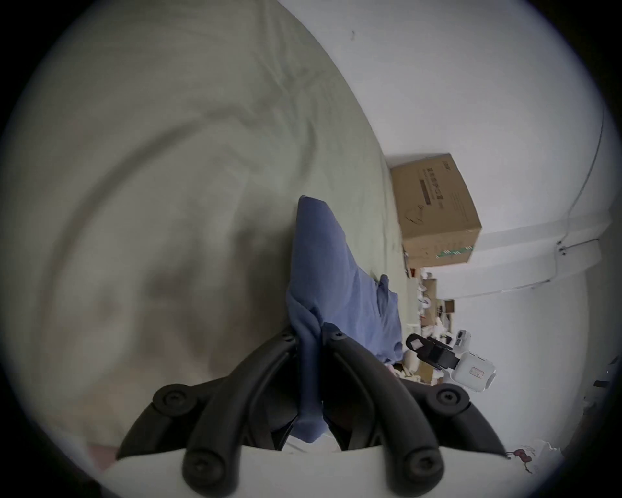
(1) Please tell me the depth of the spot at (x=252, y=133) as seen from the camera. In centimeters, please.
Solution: 15.4cm
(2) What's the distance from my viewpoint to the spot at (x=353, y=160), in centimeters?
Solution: 41.2cm
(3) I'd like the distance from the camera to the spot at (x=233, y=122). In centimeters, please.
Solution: 13.5cm
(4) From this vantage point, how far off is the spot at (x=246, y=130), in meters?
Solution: 0.148m
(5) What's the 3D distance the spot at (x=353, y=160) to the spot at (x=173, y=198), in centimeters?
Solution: 41.6cm
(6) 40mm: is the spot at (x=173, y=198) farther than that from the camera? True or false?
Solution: true
